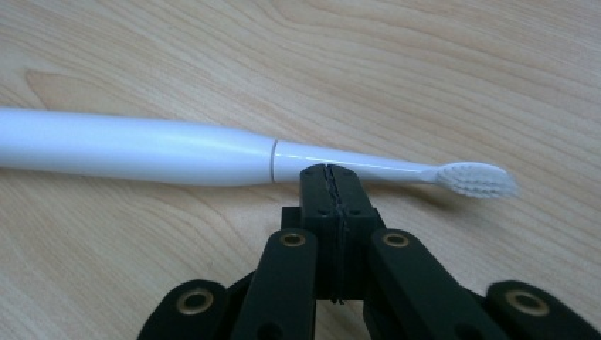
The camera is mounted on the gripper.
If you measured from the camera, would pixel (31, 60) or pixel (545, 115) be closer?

pixel (545, 115)

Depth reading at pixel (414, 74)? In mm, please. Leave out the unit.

138

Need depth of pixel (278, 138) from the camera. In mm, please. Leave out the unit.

132

